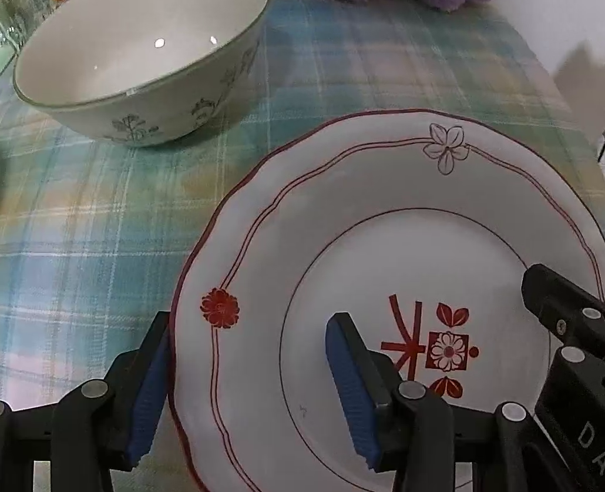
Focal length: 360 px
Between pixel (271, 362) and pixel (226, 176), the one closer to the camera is pixel (271, 362).
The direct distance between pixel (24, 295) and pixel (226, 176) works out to 122 millimetres.
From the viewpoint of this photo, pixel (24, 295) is 141 millimetres away.
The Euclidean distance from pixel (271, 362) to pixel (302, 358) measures 13 millimetres.
